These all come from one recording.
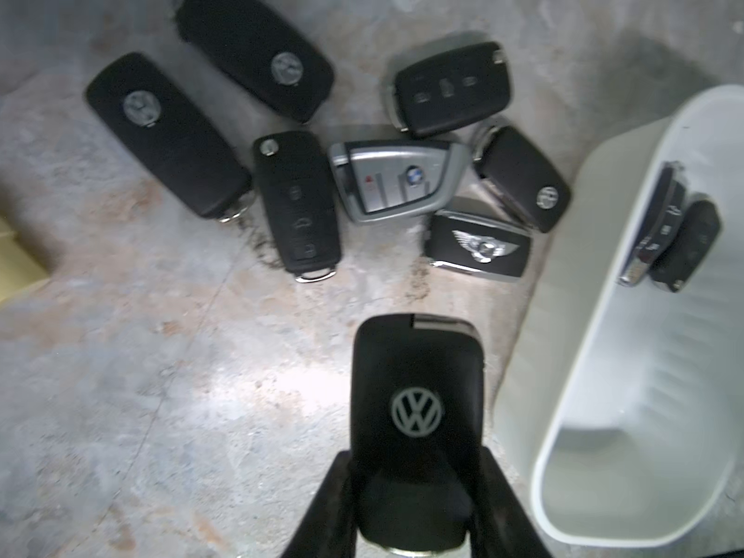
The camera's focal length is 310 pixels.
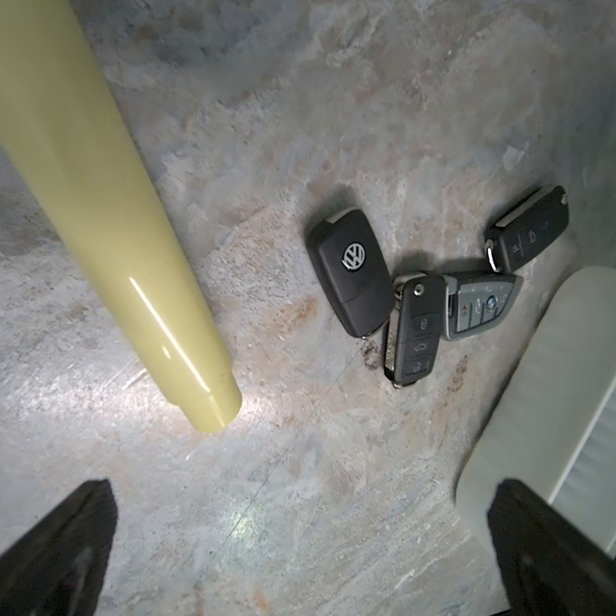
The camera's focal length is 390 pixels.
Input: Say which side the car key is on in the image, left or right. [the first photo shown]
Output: left
